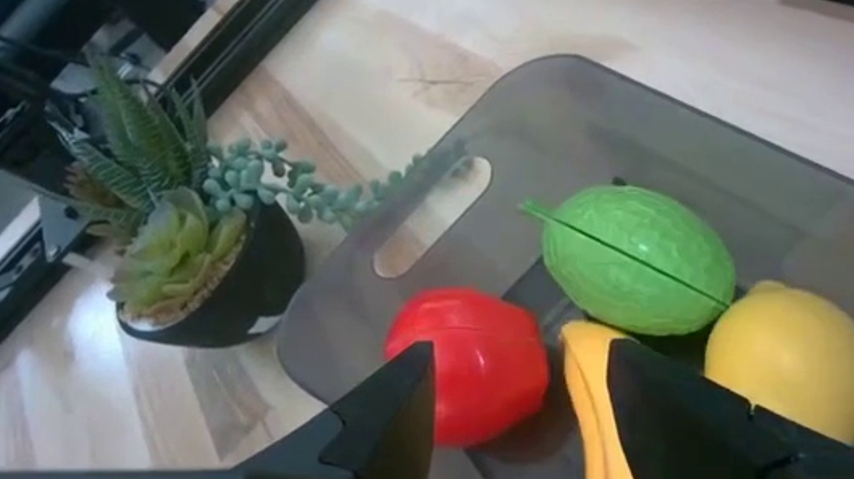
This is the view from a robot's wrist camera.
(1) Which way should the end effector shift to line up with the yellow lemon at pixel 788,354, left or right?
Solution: right
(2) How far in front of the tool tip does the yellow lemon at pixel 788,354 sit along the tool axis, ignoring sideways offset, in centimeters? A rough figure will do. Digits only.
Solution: 3
